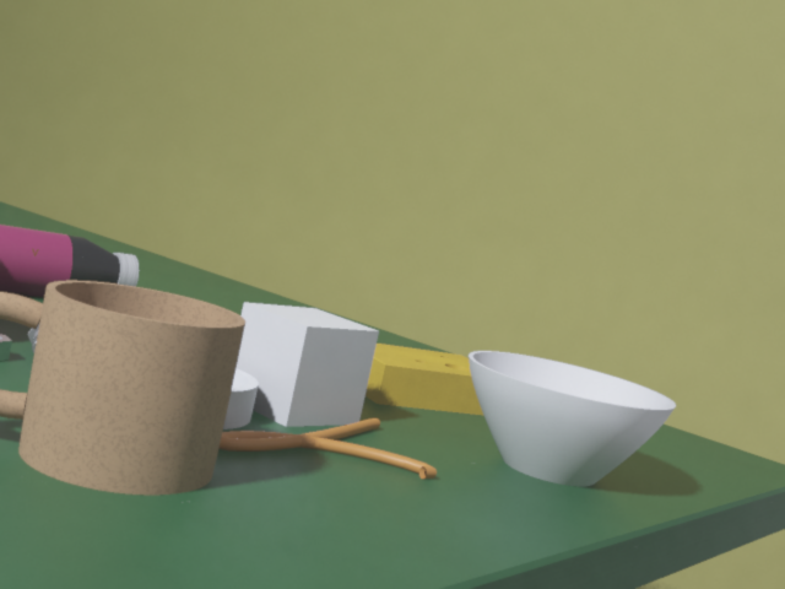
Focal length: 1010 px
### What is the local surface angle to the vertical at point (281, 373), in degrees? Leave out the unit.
0

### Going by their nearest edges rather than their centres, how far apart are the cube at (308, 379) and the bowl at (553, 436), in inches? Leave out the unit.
1.9

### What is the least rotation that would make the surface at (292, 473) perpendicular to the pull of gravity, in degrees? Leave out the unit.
0

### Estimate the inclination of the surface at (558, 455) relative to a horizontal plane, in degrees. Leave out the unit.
55

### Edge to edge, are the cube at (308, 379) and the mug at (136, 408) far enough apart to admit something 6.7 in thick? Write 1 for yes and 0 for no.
0

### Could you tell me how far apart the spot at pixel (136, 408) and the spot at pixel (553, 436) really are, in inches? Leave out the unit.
8.2

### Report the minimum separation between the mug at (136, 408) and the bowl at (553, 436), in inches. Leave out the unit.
5.5

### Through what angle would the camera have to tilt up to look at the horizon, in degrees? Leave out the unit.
6

